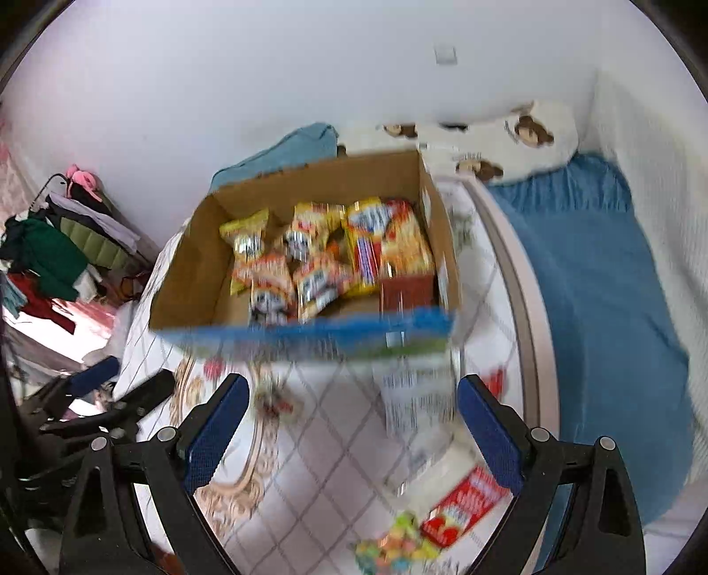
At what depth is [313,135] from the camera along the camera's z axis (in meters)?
1.073

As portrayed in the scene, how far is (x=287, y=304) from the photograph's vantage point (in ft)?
1.177

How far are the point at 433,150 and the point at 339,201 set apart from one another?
788 mm

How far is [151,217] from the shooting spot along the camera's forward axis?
154.6 cm

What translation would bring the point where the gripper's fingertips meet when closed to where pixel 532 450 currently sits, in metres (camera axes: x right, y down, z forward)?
(0.054, 0.009, -0.069)

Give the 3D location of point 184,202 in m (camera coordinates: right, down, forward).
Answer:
(-1.098, -0.639, 1.468)

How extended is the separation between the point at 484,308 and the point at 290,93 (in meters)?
1.174

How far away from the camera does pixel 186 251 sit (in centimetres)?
35.9

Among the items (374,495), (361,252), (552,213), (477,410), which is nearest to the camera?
(477,410)

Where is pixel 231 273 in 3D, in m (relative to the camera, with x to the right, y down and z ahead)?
(-0.206, -0.045, 0.434)

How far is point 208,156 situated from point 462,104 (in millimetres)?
1294

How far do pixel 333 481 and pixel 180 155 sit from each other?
1.634m

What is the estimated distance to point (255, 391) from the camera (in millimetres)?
351

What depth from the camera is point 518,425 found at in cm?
7.2

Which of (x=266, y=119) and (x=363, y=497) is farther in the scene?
(x=266, y=119)

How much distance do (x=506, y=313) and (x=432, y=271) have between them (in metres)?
0.108

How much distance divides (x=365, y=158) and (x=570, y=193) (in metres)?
0.916

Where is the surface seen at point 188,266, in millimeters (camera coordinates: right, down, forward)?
(-249, -51, 360)

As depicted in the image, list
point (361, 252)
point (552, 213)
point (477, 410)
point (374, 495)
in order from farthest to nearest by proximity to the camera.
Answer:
point (552, 213) > point (361, 252) > point (374, 495) > point (477, 410)

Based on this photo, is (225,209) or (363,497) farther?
(225,209)

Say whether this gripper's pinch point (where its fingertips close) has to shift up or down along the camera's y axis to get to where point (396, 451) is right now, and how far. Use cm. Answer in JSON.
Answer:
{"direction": "down", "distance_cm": 13.8}

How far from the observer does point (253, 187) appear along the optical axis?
396 millimetres

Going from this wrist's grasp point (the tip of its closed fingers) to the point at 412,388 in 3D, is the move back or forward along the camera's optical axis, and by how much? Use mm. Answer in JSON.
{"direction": "forward", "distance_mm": 169}

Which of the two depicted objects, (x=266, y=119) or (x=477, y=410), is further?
(x=266, y=119)

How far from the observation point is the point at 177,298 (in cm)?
33.2

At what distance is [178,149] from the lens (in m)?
1.104

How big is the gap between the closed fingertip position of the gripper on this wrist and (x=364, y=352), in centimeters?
16.8
